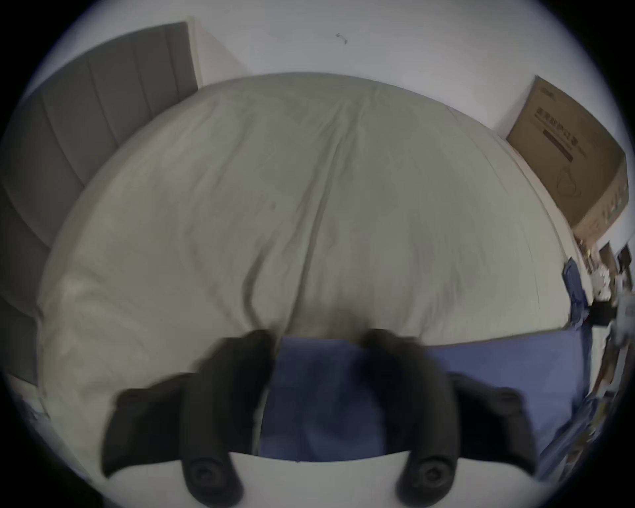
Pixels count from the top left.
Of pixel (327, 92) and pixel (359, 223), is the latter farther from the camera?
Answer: No.
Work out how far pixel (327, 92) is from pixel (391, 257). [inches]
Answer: 16
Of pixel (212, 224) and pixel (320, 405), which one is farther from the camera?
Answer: pixel (212, 224)
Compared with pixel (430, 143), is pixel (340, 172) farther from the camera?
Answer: No.
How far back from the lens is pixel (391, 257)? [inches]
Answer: 5
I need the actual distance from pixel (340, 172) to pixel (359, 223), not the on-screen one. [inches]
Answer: 2
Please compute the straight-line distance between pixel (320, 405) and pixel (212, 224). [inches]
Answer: 5
